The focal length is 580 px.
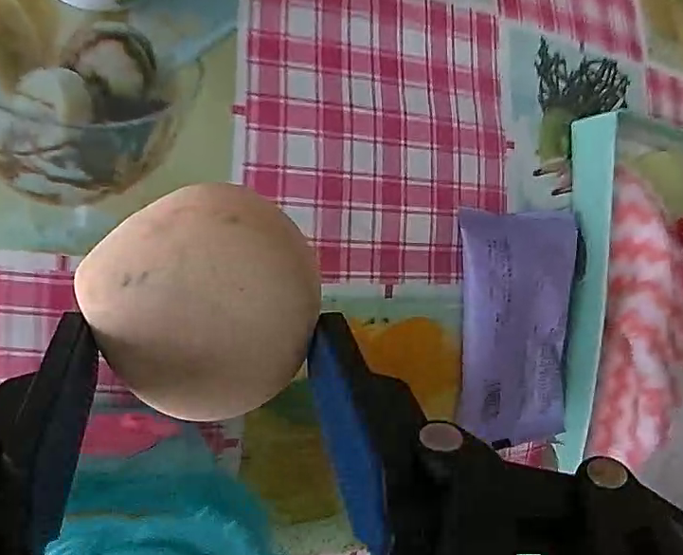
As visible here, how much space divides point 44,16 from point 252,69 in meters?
0.08

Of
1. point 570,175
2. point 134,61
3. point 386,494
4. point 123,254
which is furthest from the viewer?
point 570,175

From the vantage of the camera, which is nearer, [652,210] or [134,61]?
[134,61]

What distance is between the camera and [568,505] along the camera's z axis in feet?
0.24

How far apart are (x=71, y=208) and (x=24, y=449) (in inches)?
5.19

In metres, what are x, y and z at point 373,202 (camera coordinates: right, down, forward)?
(0.013, -0.029, 0.227)

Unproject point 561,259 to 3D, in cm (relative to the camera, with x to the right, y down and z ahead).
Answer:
(10.0, -0.5, 25.0)

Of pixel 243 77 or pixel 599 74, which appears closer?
pixel 243 77

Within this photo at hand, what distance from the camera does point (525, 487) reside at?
0.253 ft

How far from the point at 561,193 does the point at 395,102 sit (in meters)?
0.10

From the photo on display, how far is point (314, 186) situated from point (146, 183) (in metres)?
0.06

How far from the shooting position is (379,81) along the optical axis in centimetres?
22.8

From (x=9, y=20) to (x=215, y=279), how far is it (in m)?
0.14

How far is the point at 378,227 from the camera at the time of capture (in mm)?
228

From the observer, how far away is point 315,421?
0.22 metres

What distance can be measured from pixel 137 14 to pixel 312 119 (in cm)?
7.7

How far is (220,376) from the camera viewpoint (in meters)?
0.11

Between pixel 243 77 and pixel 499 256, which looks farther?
pixel 499 256

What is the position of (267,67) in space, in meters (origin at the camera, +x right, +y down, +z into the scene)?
(-0.026, -0.078, 0.208)

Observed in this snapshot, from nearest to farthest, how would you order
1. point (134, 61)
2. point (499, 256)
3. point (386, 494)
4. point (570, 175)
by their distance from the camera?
point (386, 494), point (134, 61), point (499, 256), point (570, 175)

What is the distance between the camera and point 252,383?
0.11m

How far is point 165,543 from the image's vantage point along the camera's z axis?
11.6 centimetres

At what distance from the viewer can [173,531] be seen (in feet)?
0.38
